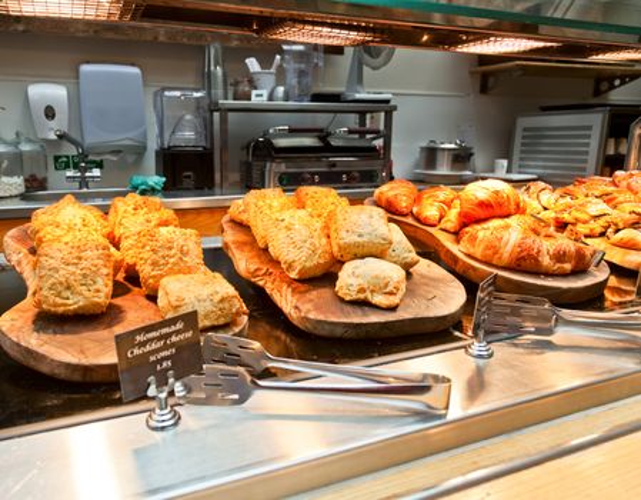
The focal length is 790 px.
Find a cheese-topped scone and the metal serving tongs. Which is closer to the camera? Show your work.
Cheese-topped scone: at (200, 297), depth ≈ 74.1 cm
Metal serving tongs: at (246, 385), depth ≈ 66.2 cm
Compare the depths: 66.2 < 74.1
Closer to the camera: metal serving tongs
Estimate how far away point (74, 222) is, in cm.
87.8
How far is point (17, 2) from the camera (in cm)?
86.9
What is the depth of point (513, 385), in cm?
71.7
